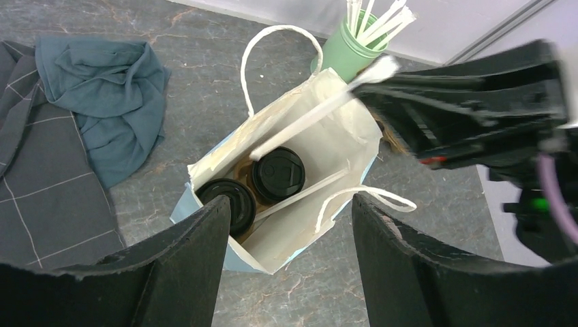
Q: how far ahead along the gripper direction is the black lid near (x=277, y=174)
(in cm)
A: 19.5 cm
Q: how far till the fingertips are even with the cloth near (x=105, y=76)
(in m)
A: 0.300 m
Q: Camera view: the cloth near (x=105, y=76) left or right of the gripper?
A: left
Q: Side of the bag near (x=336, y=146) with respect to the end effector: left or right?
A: right
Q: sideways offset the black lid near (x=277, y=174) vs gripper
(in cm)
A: 2.1 cm to the left
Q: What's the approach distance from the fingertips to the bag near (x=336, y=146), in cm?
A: 21.0 cm
